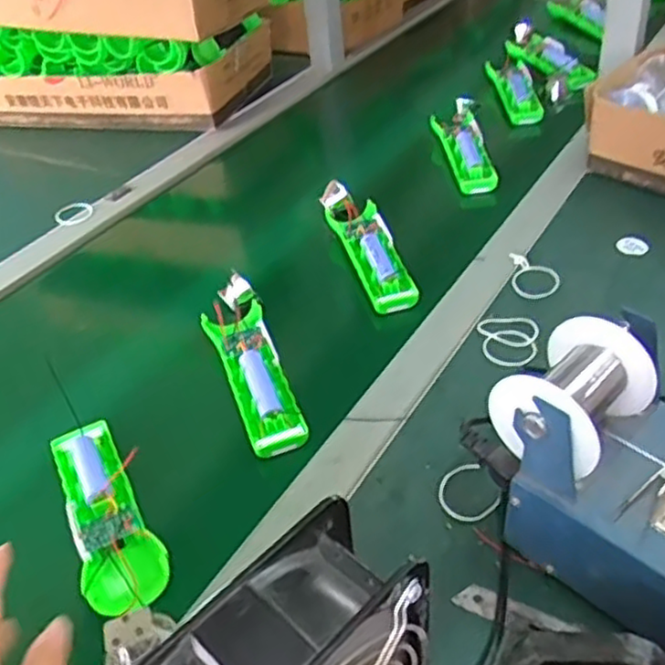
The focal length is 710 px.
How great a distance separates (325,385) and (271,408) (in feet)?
2.381

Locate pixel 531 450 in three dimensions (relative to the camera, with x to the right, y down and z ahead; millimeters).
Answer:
(112, 66, 398)

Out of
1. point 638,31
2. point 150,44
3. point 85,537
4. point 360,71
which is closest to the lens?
point 85,537

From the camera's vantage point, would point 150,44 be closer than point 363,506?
No

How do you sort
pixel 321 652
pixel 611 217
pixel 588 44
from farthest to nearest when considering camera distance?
pixel 588 44, pixel 611 217, pixel 321 652

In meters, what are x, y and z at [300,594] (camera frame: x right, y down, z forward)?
(-0.013, 0.106, 0.288)

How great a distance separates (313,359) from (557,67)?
1.988ft

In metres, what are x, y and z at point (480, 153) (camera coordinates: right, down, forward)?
(0.172, -0.206, 0.823)

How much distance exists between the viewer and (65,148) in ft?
3.573

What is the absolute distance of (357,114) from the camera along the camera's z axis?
1.287m

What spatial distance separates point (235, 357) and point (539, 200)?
0.359 m

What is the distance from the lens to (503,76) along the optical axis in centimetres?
100.7

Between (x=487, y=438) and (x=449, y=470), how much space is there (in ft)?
0.211

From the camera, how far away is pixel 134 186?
0.883m

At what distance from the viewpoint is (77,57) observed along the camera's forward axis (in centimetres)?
99.6

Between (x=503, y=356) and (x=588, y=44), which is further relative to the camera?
(x=588, y=44)

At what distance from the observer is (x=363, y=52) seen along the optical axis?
120.5 centimetres

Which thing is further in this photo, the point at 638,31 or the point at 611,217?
the point at 638,31

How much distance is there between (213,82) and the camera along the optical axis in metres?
0.978

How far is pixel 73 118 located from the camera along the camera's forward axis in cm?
106.2

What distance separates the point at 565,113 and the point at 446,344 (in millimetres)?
576

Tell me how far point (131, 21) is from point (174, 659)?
86.3cm

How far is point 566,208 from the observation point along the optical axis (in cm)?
73.9
